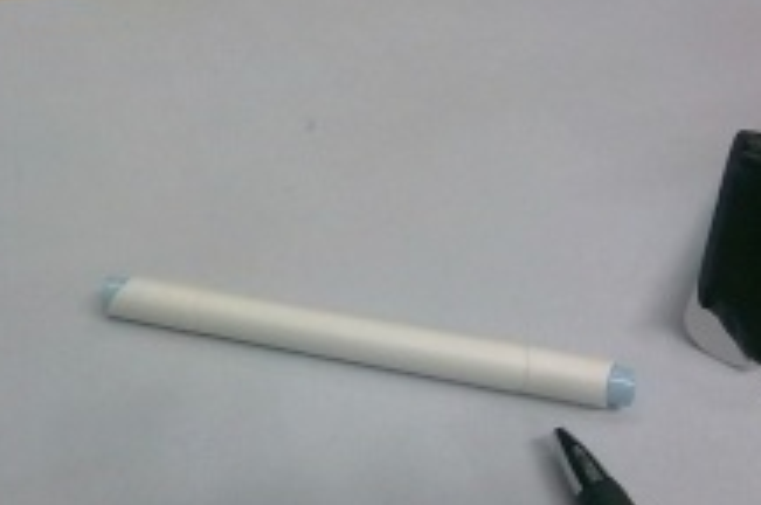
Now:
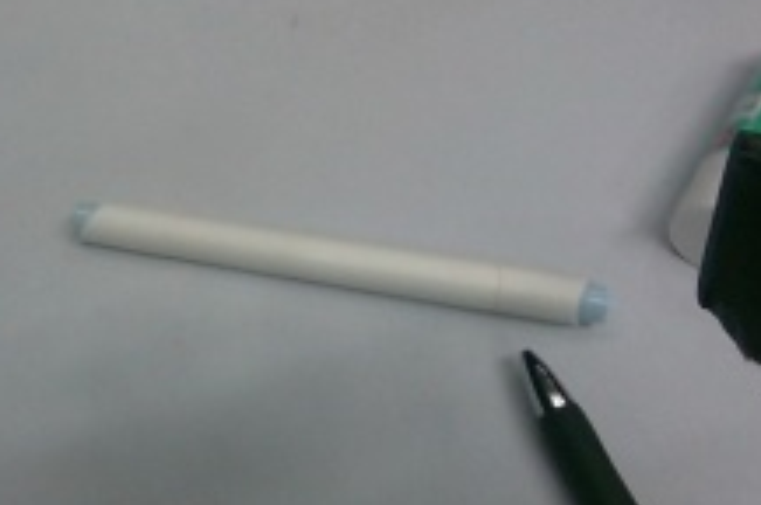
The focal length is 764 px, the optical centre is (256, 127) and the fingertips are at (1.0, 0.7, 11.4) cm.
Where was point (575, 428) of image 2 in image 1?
[613, 501]
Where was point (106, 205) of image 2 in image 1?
[135, 278]
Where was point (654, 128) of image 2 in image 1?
[658, 229]
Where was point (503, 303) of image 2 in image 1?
[531, 383]
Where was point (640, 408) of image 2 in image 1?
[675, 490]
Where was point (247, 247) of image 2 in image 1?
[276, 321]
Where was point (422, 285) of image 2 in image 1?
[451, 363]
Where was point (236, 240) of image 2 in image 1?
[265, 314]
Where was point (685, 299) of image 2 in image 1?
[704, 383]
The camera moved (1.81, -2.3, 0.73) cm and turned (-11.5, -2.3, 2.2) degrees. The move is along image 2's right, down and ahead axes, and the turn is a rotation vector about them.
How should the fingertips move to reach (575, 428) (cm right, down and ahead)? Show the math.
Match in image 1: (613, 501)
Lens distortion: small
With the camera's turn undone = (613, 501) rotated by (11.5, 2.3, -2.2) degrees = (635, 318)
Shift in y = 318 - 428 = -110 px
Pixels from centre = 318 - 127 = 191 px
Depth = (focal length * move down - pixels from centre * move ahead) / shift = (764 * (-2.3) - 191 * 0.73) / (-110) = (-1757.2 - 139.43) / (-110) = -1896.63 / (-110) = 17.2 cm
Right of the camera = (x - centre x) * depth / focal length = (575 - 256) * 17.2 / 764 = 7.2 cm
Down from the camera = (y - centre y) * depth / focal length = (428 - 127) * 17.2 / 764 = 6.8 cm
Offset = (right, down, depth) - fingertips = (7.2, 6.8, 17.2) - (1.0, 0.7, 11.4) = (6.2, 6.1, 5.8) cm
Would the fingertips close on that exact spot? no
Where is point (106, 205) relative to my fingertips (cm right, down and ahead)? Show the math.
Match in image 1: (135, 278)
Lens distortion: small
With the camera's turn undone = (135, 278) rotated by (11.5, 2.3, -2.2) degrees = (171, 126)
Shift in y = 126 - 205 = -79 px
Pixels from centre = 126 - 127 = -1 px
Depth = (focal length * move down - pixels from centre * move ahead) / shift = (764 * (-2.3) - (-1) * 0.73) / (-79) = (-1757.2 - (-0.73)) / (-79) = -1756.47 / (-79) = 22.2 cm
Right of the camera = (x - centre x) * depth / focal length = (106 - 256) * 22.2 / 764 = -4.4 cm
Down from the camera = (y - centre y) * depth / focal length = (205 - 127) * 22.2 / 764 = 2.3 cm
Offset = (right, down, depth) - fingertips = (-4.4, 2.3, 22.2) - (1.0, 0.7, 11.4) = (-5.4, 1.6, 10.8) cm
Would the fingertips close on that exact spot? no
